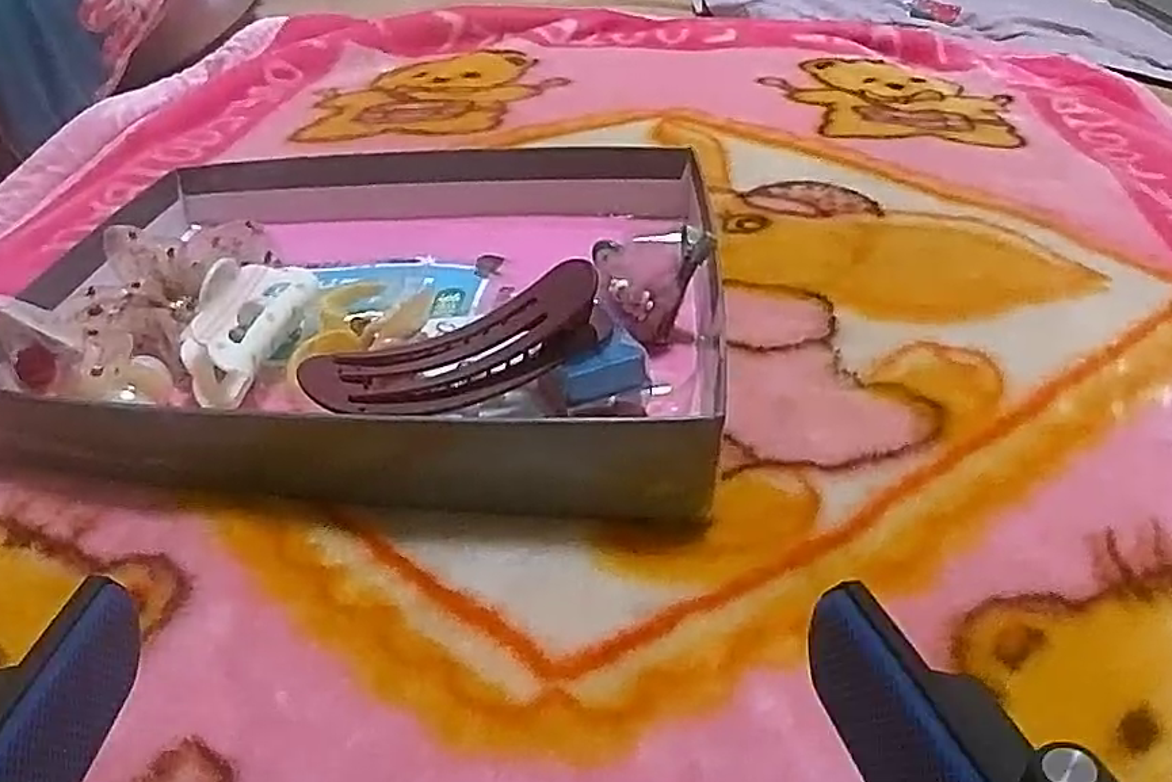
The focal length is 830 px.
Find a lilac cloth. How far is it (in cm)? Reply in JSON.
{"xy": [1117, 41], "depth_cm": 70.5}
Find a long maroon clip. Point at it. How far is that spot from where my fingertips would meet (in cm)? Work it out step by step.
Where the fingertips would meet: at (479, 588), depth ≈ 12.9 cm
Long maroon clip: at (431, 377), depth ≈ 27.3 cm
Ahead = object depth - fingertip depth = 27.3 - 12.9 = 14.4 cm
Right of the fingertips ≈ -1.5 cm
Down from the fingertips ≈ -3.1 cm
Total distance = sqrt(ahead^2 + right^2 + down^2) = sqrt(14.4^2 + (-1.5)^2 + (-3.1)^2) = 14.8 cm
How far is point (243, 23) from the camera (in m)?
1.081
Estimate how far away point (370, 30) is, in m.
0.767
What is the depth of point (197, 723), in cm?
19.6
